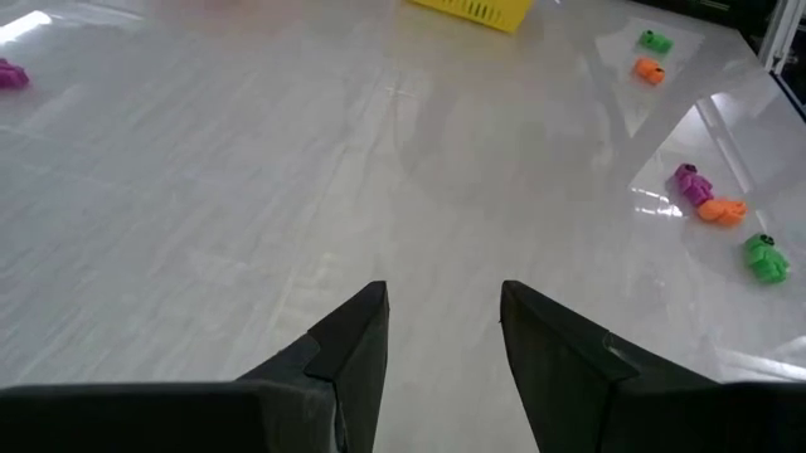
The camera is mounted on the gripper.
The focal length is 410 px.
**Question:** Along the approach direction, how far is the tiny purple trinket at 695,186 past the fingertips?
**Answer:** about 6.9 in

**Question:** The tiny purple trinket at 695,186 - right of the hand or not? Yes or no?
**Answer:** yes

